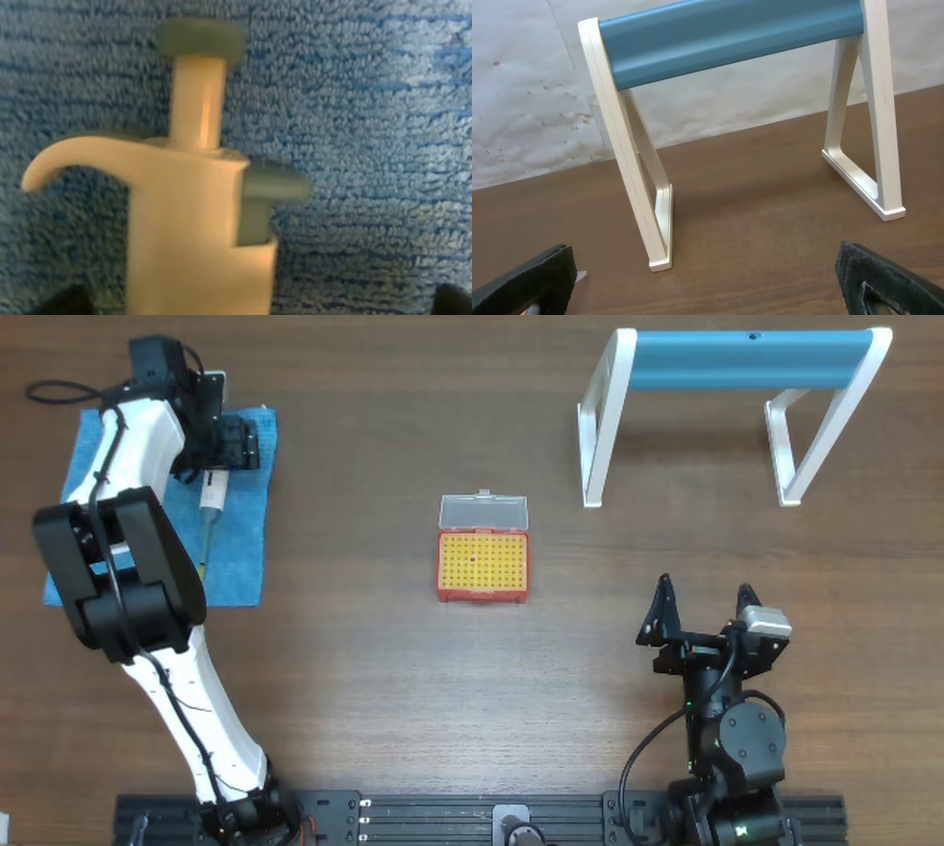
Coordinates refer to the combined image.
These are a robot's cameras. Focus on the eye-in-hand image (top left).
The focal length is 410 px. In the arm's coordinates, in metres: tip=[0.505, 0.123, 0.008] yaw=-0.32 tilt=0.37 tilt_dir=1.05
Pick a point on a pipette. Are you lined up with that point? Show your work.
Pipette: at (197, 260)
Going straight down, the gripper lands at: (252, 309)
Offset right in the image ≈ -0.011 m
Offset up in the image ≈ 0.017 m
Image right, in the arm's axes = (cos(yaw), sin(yaw)) = (cos(-0.32), sin(-0.32)) = (0.949, -0.315)
Image up, in the arm's axes = (-sin(yaw), cos(yaw)) = (0.315, 0.949)
Move = offset right · image right + offset up · image up = -0.011 · (0.949, -0.315) + 0.017 · (0.315, 0.949) = (-0.005, 0.020) m
New position = tip + move = (0.505, 0.123) + (-0.005, 0.020) = (0.500, 0.143) m
Length of the move = √((-0.005)² + 0.020²) = 0.021 m
Lined up (within 0.02 m)? 0.021 ≥ 0.02, so no
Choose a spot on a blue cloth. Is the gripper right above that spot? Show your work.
Blue cloth: at (398, 121)
Going straight down, the gripper lands at: (252, 309)
Offset right in the image ≈ 0.035 m
Offset up in the image ≈ 0.045 m
Image right, in the arm's axes = (cos(yaw), sin(yaw)) = (cos(-0.32), sin(-0.32)) = (0.949, -0.315)
Image up, in the arm's axes = (-sin(yaw), cos(yaw)) = (0.315, 0.949)
Move = offset right · image right + offset up · image up = 0.035 · (0.949, -0.315) + 0.045 · (0.315, 0.949) = (0.047, 0.032) m
New position = tip + move = (0.505, 0.123) + (0.047, 0.032) = (0.552, 0.155) m
Length of the move = √(0.047² + 0.032²) = 0.057 m
Lined up (within 0.02 m)? 0.057 ≥ 0.02, so no
